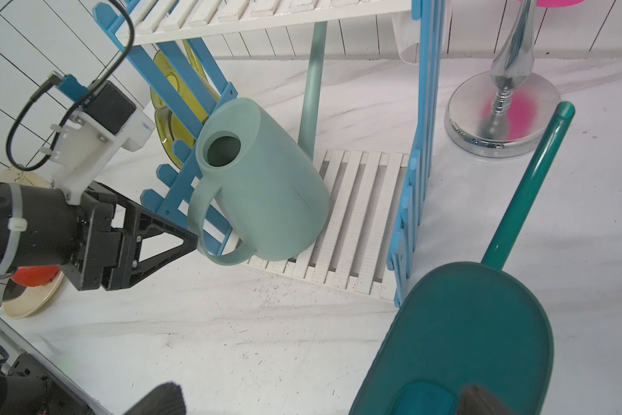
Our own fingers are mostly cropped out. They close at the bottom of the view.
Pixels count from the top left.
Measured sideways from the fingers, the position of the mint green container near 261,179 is 0.07 m left.
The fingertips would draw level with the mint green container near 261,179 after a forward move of 0.24 m.
